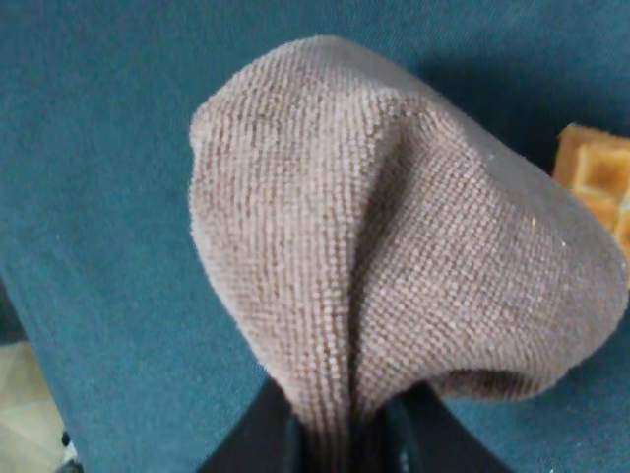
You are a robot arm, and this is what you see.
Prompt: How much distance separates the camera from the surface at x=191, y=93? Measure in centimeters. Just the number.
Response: 35.8

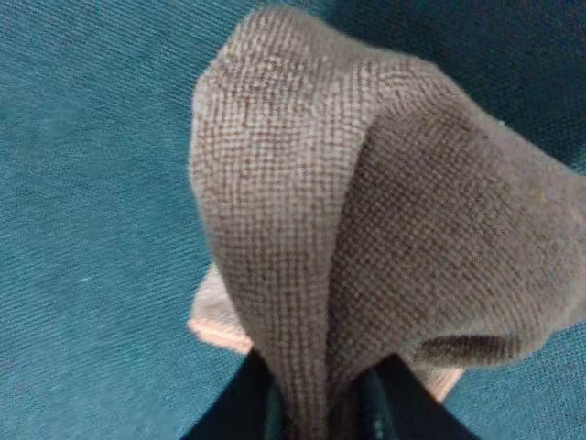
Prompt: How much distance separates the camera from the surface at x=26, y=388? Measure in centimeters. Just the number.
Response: 23.3

